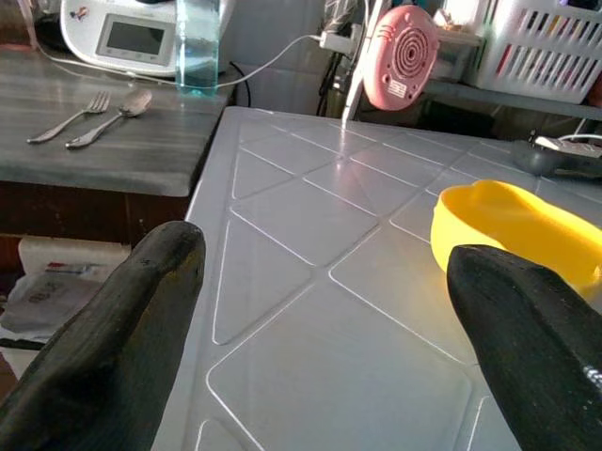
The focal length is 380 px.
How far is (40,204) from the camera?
1.175 ft

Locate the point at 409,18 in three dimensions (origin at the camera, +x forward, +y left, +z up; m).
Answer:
(0.554, -0.157, 0.299)

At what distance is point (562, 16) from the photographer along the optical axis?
0.611 meters

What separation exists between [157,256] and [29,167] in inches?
13.36

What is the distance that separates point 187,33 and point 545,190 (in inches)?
22.35

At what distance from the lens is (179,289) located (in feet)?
0.262

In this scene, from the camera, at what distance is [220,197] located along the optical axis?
0.330m

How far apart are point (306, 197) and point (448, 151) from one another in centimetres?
33.1

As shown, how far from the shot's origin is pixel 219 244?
26.5cm

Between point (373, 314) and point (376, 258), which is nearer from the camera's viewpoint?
point (373, 314)

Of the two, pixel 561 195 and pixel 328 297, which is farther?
pixel 561 195

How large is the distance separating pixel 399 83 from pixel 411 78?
27mm

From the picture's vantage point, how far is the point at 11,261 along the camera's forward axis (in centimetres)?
95.8

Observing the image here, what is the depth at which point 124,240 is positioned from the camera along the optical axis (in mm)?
397

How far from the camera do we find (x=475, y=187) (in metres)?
0.288

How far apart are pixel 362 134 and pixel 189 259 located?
1.781ft

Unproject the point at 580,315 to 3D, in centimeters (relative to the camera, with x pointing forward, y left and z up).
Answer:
(6.4, -4.7, -1.6)

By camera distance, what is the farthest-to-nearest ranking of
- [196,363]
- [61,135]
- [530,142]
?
[530,142] → [61,135] → [196,363]

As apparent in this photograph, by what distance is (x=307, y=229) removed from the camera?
303 millimetres

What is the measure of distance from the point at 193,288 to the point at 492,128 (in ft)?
3.290

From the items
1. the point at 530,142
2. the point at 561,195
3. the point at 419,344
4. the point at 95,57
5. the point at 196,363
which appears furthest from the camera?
the point at 95,57

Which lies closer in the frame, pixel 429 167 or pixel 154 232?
pixel 154 232

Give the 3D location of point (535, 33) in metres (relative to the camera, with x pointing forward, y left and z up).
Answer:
(0.622, -0.384, 0.311)
